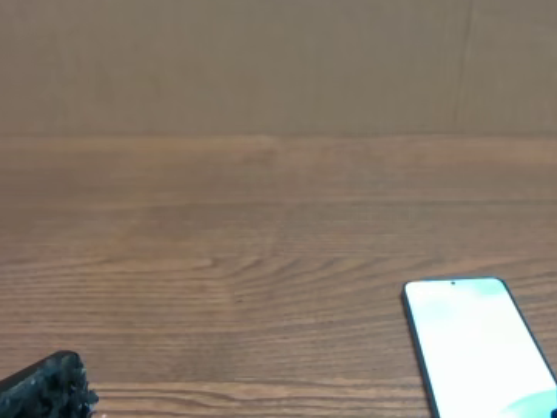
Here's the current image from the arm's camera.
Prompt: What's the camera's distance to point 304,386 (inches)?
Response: 11.7 in.

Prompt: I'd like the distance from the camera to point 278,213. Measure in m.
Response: Looks like 0.464 m.

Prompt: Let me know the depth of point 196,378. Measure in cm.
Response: Estimated at 30.7 cm.

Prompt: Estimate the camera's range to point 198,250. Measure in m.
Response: 0.421 m, roughly.

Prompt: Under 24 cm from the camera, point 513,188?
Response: nope

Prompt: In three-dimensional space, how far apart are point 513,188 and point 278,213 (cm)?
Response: About 23.6 cm.

